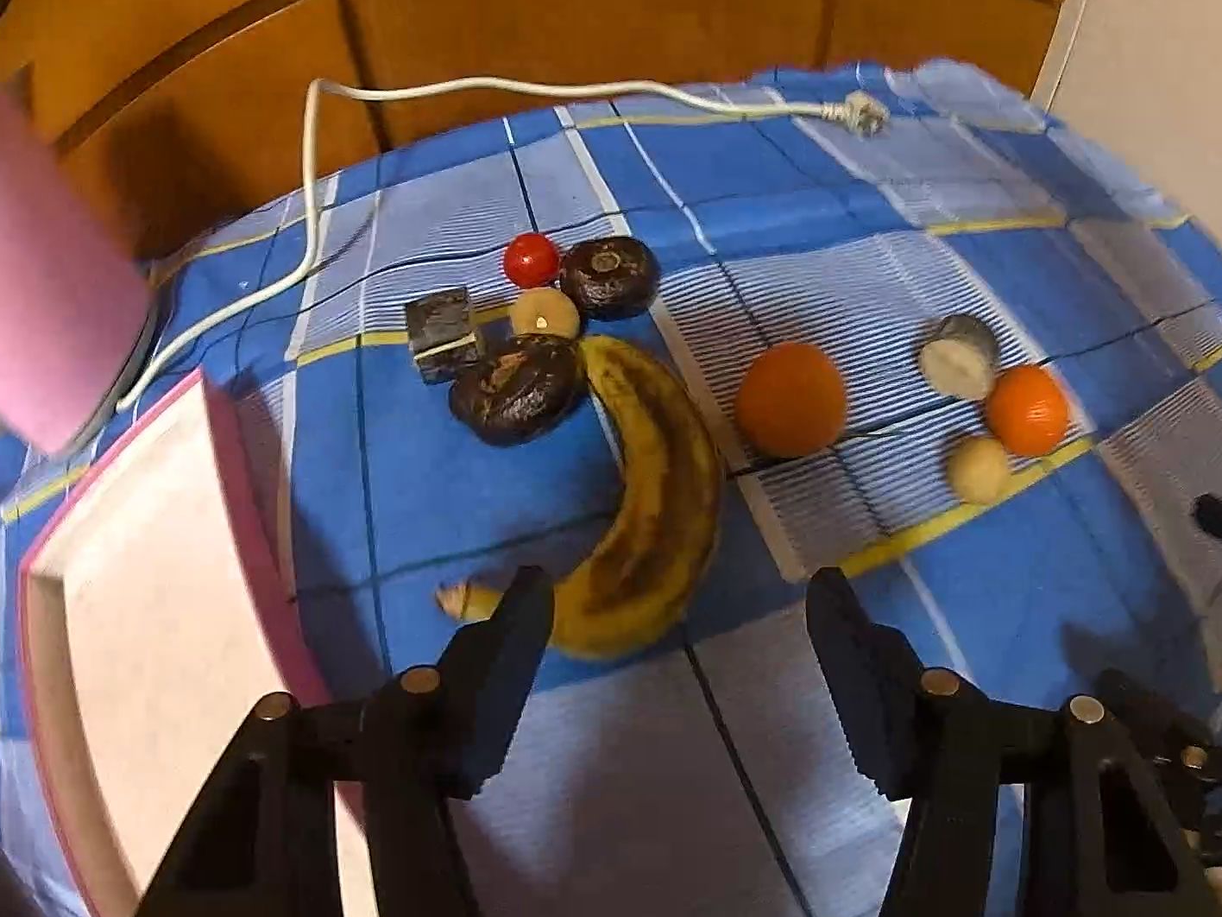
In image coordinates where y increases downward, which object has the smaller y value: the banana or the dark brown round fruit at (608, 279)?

the dark brown round fruit

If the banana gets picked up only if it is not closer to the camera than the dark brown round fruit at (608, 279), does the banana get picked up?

no

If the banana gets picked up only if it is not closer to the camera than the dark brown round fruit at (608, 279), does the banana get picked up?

no

